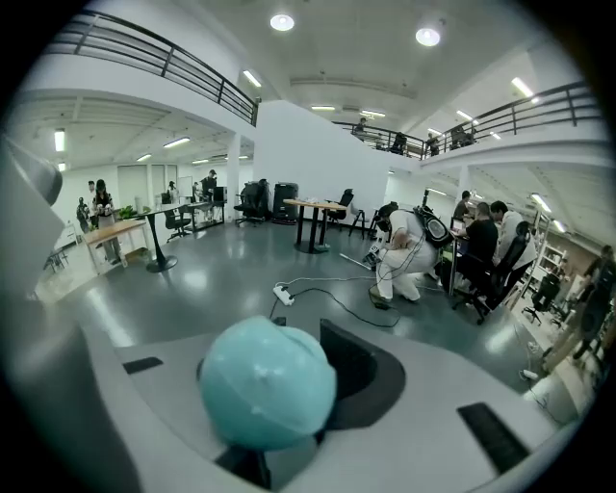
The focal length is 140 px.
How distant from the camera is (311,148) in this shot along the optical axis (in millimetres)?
3206

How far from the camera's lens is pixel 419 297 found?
1279mm

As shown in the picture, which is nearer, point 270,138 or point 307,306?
point 307,306

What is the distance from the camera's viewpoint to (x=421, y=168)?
3.704 metres

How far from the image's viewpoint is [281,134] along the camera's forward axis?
305.5 centimetres

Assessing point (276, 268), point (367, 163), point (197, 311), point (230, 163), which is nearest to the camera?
point (197, 311)

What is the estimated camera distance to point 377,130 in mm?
3625

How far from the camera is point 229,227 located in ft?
9.661

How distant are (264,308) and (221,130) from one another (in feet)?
12.021

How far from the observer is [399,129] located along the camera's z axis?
3538mm

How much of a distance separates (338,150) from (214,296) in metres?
3.917

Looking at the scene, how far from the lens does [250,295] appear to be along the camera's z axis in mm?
1268

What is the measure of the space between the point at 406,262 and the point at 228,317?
1.570 meters

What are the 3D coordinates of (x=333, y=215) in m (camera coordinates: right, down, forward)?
(0.629, -0.791, 3.457)

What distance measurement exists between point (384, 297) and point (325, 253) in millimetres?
1143

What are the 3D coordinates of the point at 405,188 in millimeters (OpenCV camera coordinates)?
(3259, -1979, 4106)

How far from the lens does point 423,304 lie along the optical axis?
1285mm

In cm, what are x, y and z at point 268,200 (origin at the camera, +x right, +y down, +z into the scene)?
(-98.4, -116.7, 345.1)

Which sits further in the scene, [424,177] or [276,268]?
[424,177]

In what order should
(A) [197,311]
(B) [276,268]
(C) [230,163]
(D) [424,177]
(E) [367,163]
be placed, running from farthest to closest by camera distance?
1. (D) [424,177]
2. (E) [367,163]
3. (C) [230,163]
4. (B) [276,268]
5. (A) [197,311]

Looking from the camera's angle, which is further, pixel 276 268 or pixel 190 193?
pixel 190 193

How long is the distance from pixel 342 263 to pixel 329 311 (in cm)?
94.3

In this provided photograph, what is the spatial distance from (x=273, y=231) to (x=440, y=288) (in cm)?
303.8
